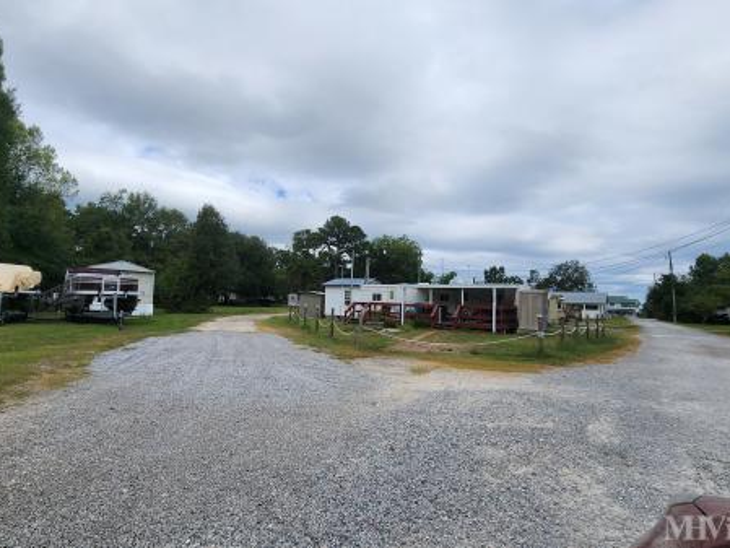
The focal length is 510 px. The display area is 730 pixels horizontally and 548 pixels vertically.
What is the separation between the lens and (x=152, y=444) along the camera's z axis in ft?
15.9

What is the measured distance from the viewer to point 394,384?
353 inches

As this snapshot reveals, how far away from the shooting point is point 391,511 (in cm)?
358

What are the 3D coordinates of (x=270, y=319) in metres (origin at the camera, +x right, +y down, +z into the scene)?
(-5.85, 2.82, 31.63)

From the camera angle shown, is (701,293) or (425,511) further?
(701,293)

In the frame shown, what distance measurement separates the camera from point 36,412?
603 cm

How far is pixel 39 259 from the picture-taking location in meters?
35.6

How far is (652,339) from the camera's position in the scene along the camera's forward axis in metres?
25.1

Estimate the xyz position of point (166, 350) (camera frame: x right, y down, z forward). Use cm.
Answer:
(-514, 198, 1314)

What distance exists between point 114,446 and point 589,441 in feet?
15.7

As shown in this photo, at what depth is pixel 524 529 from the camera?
338cm

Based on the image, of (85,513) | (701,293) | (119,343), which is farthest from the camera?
(701,293)

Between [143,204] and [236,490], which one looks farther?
[143,204]

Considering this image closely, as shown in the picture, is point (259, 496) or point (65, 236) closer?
point (259, 496)

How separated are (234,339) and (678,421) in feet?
44.8

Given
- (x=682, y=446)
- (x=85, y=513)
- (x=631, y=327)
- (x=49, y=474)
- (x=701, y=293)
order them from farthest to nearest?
1. (x=701, y=293)
2. (x=631, y=327)
3. (x=682, y=446)
4. (x=49, y=474)
5. (x=85, y=513)

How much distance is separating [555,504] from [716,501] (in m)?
2.38

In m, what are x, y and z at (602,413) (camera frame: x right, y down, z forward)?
(3.13, 1.85, 6.92)

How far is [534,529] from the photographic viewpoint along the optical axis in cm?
339

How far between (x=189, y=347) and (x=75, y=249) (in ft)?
134

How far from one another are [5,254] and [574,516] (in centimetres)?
3640

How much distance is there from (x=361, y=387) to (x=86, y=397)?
13.5ft

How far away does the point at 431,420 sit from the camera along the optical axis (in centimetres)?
622
